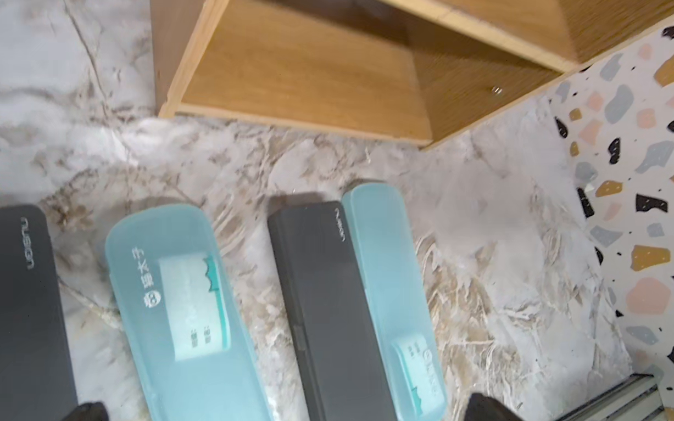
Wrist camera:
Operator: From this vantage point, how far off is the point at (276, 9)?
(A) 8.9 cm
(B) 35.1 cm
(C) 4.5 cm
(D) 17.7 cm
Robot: B
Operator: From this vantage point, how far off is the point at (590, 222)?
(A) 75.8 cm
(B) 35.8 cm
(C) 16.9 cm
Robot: A
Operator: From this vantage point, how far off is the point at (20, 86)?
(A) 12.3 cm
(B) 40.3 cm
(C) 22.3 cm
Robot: C
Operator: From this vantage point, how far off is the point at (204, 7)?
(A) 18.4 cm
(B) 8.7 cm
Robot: A
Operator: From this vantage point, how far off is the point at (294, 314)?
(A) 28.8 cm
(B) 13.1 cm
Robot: A
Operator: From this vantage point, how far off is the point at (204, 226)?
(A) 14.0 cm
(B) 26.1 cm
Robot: B
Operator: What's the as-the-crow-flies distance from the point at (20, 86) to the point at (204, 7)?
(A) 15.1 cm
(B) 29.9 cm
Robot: A
